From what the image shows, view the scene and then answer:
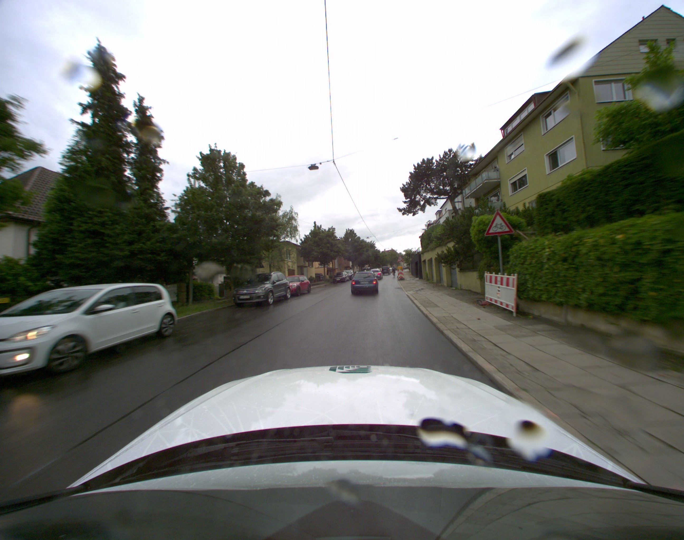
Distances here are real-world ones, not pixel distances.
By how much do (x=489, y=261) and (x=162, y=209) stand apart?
1644cm

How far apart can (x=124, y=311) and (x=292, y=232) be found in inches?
987

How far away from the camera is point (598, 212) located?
551 cm

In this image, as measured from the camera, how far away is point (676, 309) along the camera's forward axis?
3360 mm

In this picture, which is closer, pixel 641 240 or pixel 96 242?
pixel 641 240

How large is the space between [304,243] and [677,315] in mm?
34799

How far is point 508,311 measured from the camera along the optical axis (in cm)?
698

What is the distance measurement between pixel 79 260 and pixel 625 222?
57.1 feet

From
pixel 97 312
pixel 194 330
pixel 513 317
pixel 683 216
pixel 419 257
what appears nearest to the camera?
pixel 683 216

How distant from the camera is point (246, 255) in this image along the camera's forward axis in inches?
608

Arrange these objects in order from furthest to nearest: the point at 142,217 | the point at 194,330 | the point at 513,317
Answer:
the point at 142,217 → the point at 194,330 → the point at 513,317

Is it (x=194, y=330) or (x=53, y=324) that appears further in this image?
(x=194, y=330)

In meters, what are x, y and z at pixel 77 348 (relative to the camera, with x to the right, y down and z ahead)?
(-4.69, 1.37, 4.45)

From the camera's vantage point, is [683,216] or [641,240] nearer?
[683,216]

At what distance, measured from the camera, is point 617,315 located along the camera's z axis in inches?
172

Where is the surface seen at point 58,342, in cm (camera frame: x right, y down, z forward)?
(-477, 121, 424)

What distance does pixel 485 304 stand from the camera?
822 centimetres

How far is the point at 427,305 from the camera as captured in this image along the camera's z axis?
9.21 metres

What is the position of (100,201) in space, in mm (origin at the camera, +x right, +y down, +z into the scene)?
(-11323, -3037, 11772)

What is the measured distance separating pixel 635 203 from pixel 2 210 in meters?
12.6

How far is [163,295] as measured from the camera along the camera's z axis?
682 centimetres

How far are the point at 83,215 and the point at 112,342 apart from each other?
36.3ft

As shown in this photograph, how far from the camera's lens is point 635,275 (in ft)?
12.9
